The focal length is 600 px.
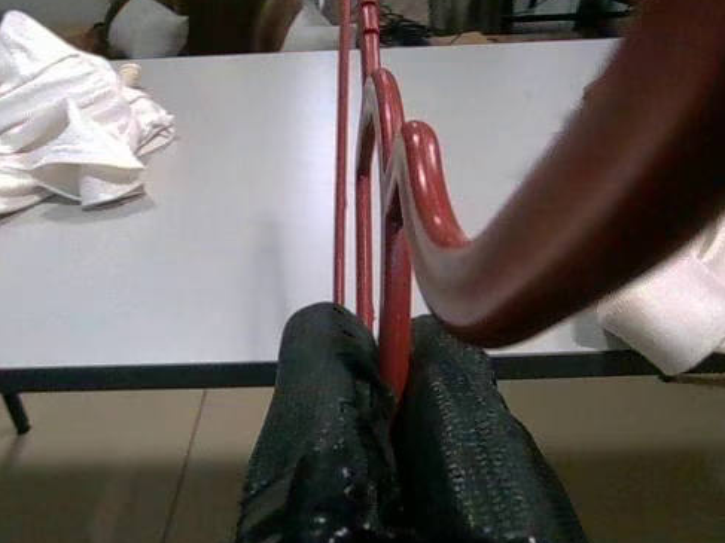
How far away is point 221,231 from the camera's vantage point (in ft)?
1.285

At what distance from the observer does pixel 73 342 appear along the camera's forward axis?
0.956ft

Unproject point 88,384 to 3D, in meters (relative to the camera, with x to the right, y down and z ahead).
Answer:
(-0.131, 0.054, 0.279)

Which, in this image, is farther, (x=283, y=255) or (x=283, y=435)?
(x=283, y=255)

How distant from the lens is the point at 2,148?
437 millimetres

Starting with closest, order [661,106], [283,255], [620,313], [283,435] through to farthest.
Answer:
[661,106] → [283,435] → [620,313] → [283,255]

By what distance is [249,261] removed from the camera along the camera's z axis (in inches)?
14.07

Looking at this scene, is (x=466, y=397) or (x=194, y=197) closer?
(x=466, y=397)

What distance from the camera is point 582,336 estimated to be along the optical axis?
0.940ft

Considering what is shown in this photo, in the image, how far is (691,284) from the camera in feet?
0.877

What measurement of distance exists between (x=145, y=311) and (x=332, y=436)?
0.277 meters

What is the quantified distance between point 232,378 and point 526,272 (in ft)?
0.814

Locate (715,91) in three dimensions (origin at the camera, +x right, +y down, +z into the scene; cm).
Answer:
(2.3, -1.2, 4.1)

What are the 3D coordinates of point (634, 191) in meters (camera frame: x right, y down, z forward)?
(0.019, -0.006, 0.043)

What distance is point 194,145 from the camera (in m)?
0.539

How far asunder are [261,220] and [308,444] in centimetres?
35.3

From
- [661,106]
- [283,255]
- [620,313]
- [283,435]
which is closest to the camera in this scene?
[661,106]

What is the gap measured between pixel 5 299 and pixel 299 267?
167 millimetres

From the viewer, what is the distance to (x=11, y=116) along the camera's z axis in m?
0.442

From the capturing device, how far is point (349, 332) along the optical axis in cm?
7.9

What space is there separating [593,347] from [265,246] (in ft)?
0.647

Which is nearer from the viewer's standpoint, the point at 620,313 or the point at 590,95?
the point at 590,95

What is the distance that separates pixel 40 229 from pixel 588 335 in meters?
0.351
